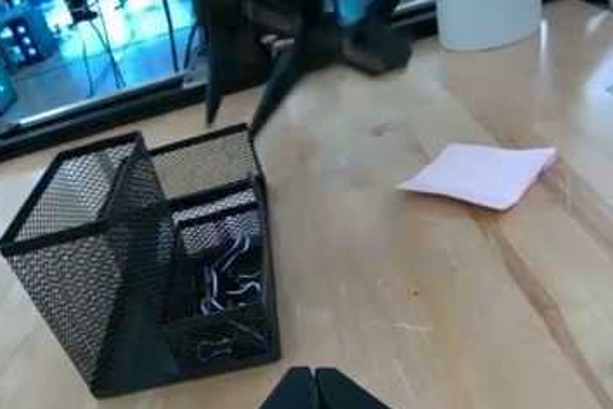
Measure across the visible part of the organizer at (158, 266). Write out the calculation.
Actual size ≈ 14.0 cm
Edge pixels: (115, 138), (168, 383)
Apparent size = √((168 - 115)² + (383 - 138)²) = 251 px
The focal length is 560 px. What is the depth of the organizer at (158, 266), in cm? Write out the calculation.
Distance from the camera = focal length · actual size / apparent size = 560 · 14.0 / 251 = 31.2 cm
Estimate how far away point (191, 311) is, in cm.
31.1
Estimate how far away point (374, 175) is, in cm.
40.2
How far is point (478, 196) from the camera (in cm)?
34.1
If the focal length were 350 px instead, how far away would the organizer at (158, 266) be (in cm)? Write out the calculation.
Distance from the camera = focal length · actual size / apparent size = 350 · 14.0 / 251 = 19.5 cm
